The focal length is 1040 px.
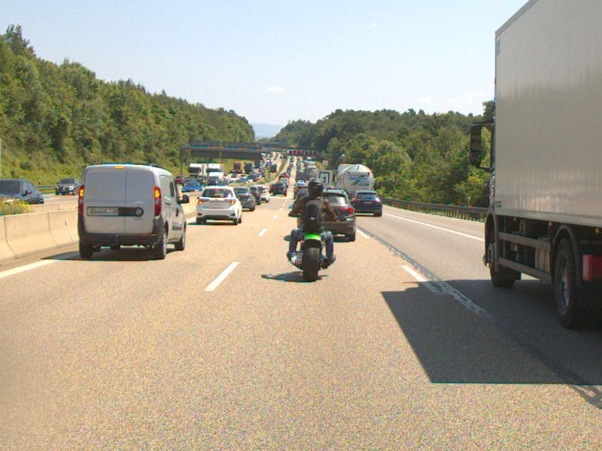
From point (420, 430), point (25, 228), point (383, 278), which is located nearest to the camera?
point (420, 430)

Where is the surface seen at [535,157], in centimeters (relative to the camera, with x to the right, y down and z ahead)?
(304, -83, 1341)

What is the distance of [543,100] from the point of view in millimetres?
12874

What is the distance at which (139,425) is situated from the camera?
22.4 ft

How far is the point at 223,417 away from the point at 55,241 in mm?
18067

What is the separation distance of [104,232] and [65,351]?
1113cm

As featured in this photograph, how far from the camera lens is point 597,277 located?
1059 cm

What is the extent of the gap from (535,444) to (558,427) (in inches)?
19.7

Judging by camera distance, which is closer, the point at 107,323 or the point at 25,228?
the point at 107,323

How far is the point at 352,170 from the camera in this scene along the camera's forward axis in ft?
258

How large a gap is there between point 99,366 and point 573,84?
583 centimetres

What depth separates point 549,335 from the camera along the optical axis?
11.3 metres

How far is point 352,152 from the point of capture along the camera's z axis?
258 feet

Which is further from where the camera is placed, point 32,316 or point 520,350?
point 32,316

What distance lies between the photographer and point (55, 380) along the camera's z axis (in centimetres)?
833

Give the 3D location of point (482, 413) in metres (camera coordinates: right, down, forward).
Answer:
(1.26, 1.25, 7.26)

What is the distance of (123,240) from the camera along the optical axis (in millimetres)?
20669

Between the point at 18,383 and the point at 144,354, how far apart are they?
163cm

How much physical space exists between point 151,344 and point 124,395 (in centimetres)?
249

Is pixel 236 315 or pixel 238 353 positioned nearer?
pixel 238 353

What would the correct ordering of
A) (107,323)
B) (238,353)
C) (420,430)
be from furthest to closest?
(107,323) > (238,353) > (420,430)

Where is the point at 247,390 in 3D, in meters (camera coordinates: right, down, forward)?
(-0.40, 1.20, 8.02)

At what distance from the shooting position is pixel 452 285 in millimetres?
17256
